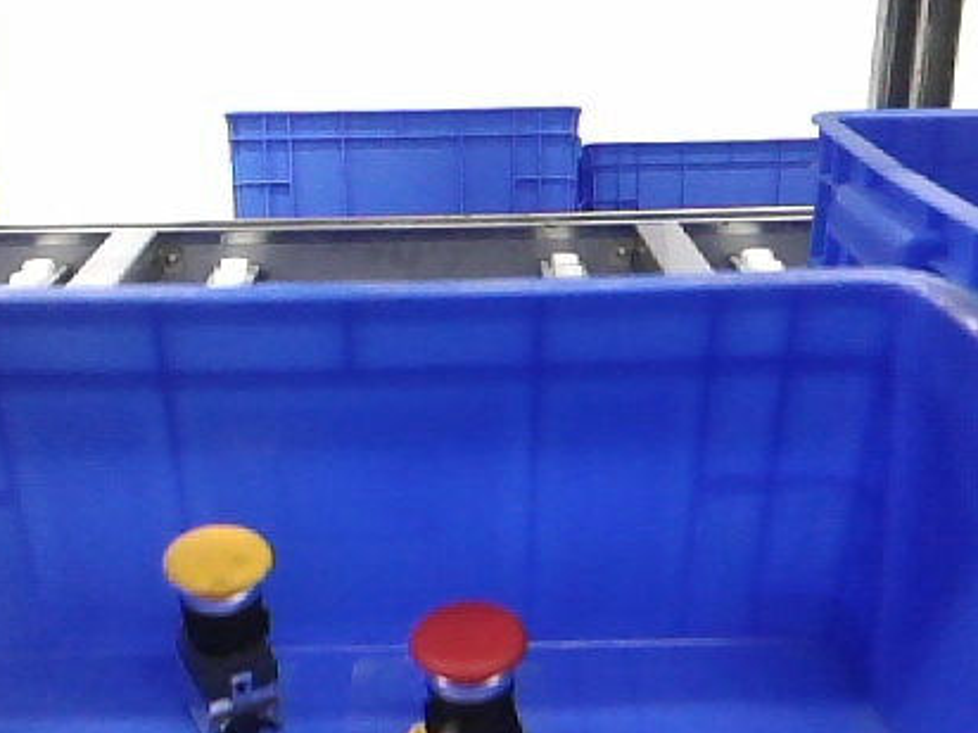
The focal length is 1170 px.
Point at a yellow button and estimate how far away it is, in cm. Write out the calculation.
Pixel: (219, 568)
Edge pixels: (164, 563), (274, 563)
Span in the image = 274 - 164 = 110 px
Actual span ≈ 3.9 cm
Depth = focal length * actual span / span in the image = 1170 * 3.9 / 110 = 41.5 cm
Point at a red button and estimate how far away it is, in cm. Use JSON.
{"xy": [466, 646], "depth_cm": 37.4}
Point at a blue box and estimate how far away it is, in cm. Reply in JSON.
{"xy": [383, 335], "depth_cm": 42.7}
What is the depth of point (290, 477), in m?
0.46
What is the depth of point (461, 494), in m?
0.46
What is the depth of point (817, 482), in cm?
45.8
